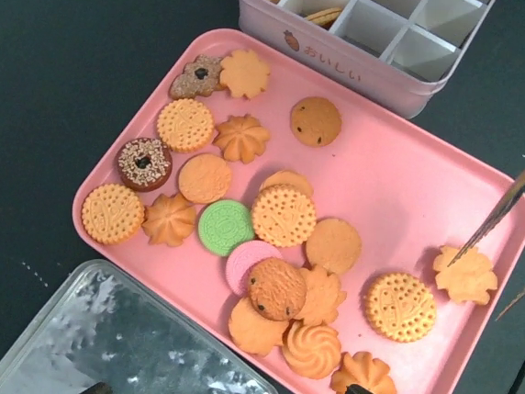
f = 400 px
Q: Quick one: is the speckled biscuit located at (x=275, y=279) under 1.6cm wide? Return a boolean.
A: false
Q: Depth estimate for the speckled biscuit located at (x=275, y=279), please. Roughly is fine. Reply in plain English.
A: 28cm from the camera.
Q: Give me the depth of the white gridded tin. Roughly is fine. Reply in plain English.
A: That's 32cm.
